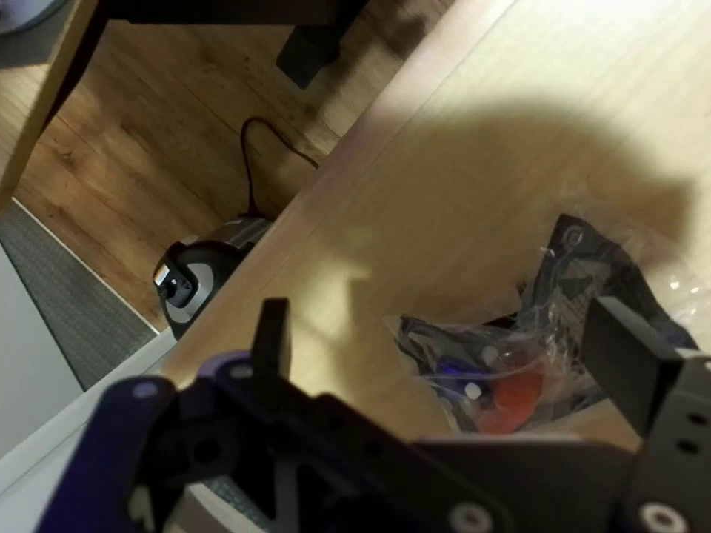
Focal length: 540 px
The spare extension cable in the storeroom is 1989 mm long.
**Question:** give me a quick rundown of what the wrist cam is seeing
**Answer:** The view looks down past a black gripper at a light wood tabletop with clear plastic packaging holding black, red and blue items. Beyond the table edge there's a wood-look floor with a black and grey device and a dark cable on it. Part of another wooden surface shows in the top left corner.

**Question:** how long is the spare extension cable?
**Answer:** The spare extension cable is 1989 mm long.

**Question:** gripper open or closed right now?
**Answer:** It's open, with a wide gap between the two fingers.

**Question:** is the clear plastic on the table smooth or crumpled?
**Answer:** Crumpled

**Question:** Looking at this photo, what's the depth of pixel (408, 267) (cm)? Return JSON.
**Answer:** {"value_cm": 35.1}

